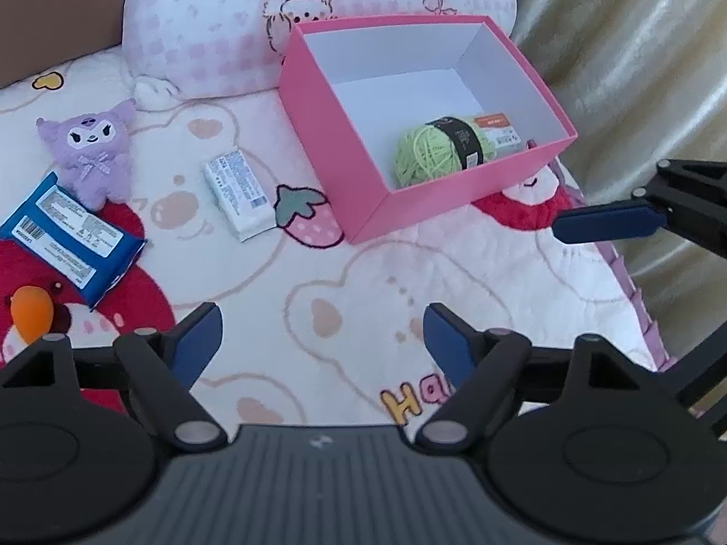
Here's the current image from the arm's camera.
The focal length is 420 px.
If you slide a sheet of paper down over the printed photo from its top edge, which of the blue pack or the purple plush gets hidden first?
a) the blue pack b) the purple plush
b)
Suppose a sound pulse were emitted from the camera. Which would it hit later, the orange-and-white packet located at (x=499, y=129) or the blue pack?
a) the blue pack b) the orange-and-white packet
b)
Measured horizontally, which is nearer the right border of the photo: the white packet located at (x=239, y=186) or the orange ball?
a) the orange ball b) the white packet
b)
Which half of the photo would you search to find the blue pack, right or left?
a) left b) right
a)
In pixel coordinates with the origin at the top-left and y increasing downward, which has the smaller y value: the orange-and-white packet located at (x=499, y=129) or the blue pack?
a) the orange-and-white packet b) the blue pack
a)
After a horizontal flip (left swapped with right), which half of the image would the white packet located at (x=239, y=186) be in, right or left?
a) right b) left
a)
